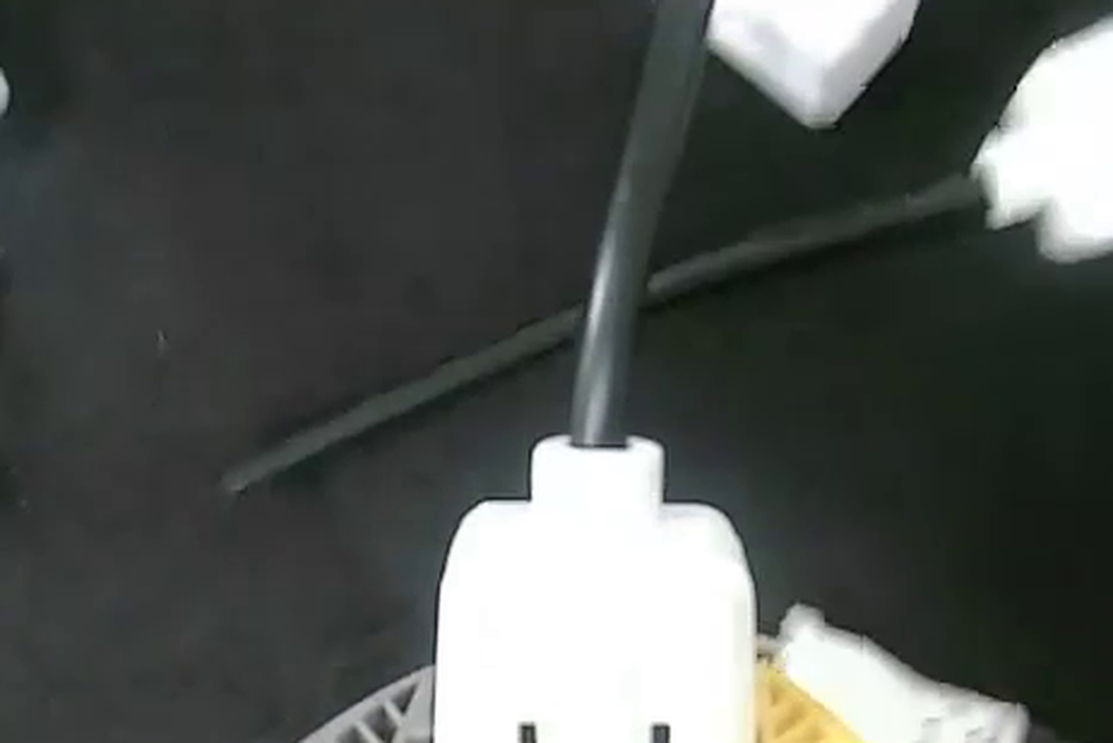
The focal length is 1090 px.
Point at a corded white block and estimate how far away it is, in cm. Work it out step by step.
Pixel: (594, 602)
Opposite edges: (436, 726), (753, 726)
Apparent span = 753 - 436 = 317 px
True span: about 3.2 cm
Distance from the camera = focal length * true span / apparent span = 1090 * 3.2 / 317 = 11.0 cm
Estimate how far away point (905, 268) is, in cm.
17.5
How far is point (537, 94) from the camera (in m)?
0.182
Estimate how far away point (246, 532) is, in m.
0.194
